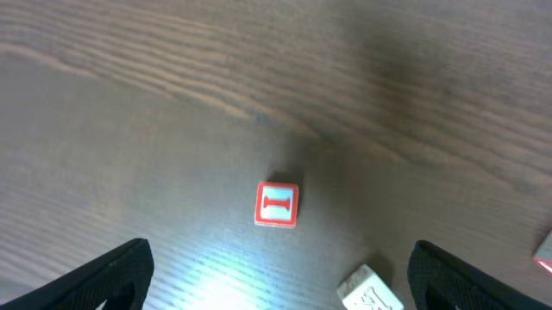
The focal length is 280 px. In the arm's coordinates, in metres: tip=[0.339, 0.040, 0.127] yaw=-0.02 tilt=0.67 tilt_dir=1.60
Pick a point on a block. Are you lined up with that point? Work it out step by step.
Block: at (277, 194)
Where the gripper would land if lowered vertically: (282, 231)
Offset right in the image: about -0.003 m
Offset up in the image: about 0.028 m
Image right, in the arm's axes = (cos(yaw), sin(yaw)) = (cos(-0.02), sin(-0.02)) = (1.000, -0.020)
Image up, in the arm's axes = (-sin(yaw), cos(yaw)) = (0.020, 1.000)
Move = offset right * image right + offset up * image up = -0.003 * (1.000, -0.020) + 0.028 * (0.020, 1.000) = (-0.002, 0.028) m
Target = tip + move = (0.339, 0.040) + (-0.002, 0.028) = (0.337, 0.068) m
Distance to move = sqrt((-0.002)^2 + 0.028^2) = 0.028 m
Lined up (within 0.02 m)? 0.028 >= 0.02, so no
